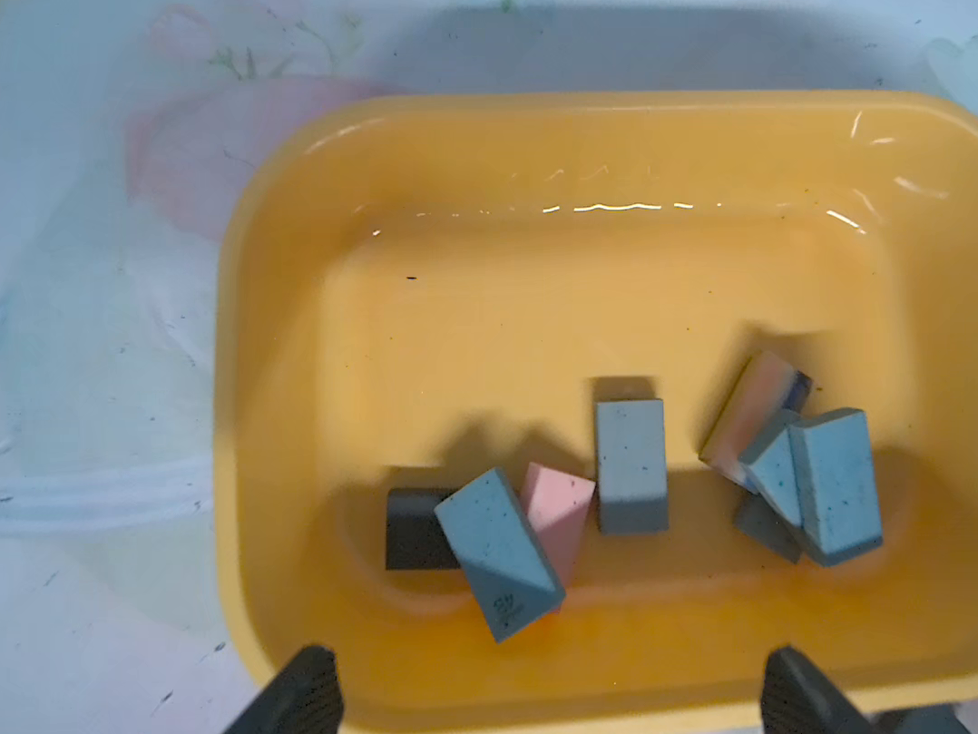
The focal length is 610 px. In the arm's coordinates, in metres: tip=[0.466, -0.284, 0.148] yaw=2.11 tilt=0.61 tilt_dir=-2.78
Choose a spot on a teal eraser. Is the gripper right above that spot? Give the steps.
Teal eraser: pixel (630, 420)
Where the gripper would land: (520, 507)
Gap right in the image ≈ 0.039 m
Gap up in the image ≈ 0.024 m
Image right, in the arm's axes = (cos(yaw), sin(yaw)) = (cos(2.11), sin(2.11)) = (-0.513, 0.858)
Image up, in the arm's axes = (-sin(yaw), cos(yaw)) = (-0.858, -0.513)
Move = gap right × image right + gap up × image up = 0.039 × (-0.513, 0.858) + 0.024 × (-0.858, -0.513) = (-0.041, 0.021) m
Target = tip + move = (0.466, -0.284) + (-0.041, 0.021) = (0.425, -0.263) m
Distance to move = √((-0.041)² + 0.021²) = 0.046 m
Lined up (within 0.02 m)? 0.046 ≥ 0.02, so no
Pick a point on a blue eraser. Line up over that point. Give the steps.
Blue eraser: pixel (484, 526)
Where the gripper would land: (520, 507)
Gap right in the image ≈ -0.011 m
Gap up in the image ≈ -0.005 m
Image right, in the arm's axes = (cos(yaw), sin(yaw)) = (cos(2.11), sin(2.11)) = (-0.513, 0.858)
Image up, in the arm's axes = (-sin(yaw), cos(yaw)) = (-0.858, -0.513)
Move = gap right × image right + gap up × image up = -0.011 × (-0.513, 0.858) + (-0.005) × (-0.858, -0.513) = (0.010, -0.007) m
Target = tip + move = (0.466, -0.284) + (0.010, -0.007) = (0.476, -0.291) m
Distance to move = √(0.010² + (-0.007)²) = 0.012 m
Already lined up (within 0.02 m)? 0.012 < 0.02, so yes
